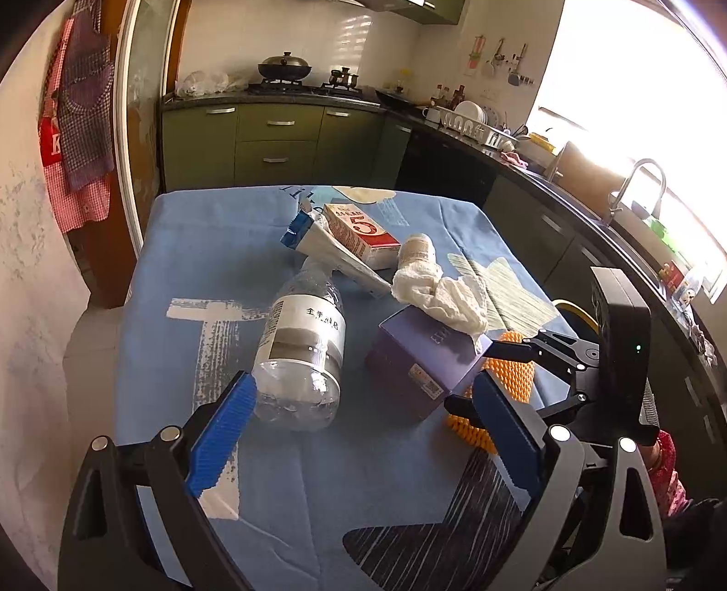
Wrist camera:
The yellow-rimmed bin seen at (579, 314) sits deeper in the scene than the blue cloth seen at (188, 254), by 230 millimeters.
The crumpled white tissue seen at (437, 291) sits 241 millimeters from the camera.
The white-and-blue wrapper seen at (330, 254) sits 281 millimeters from the camera.
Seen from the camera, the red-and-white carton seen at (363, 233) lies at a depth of 338 millimeters.
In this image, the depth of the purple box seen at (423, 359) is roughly 206 millimeters.
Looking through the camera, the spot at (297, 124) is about 1294 millimeters away.
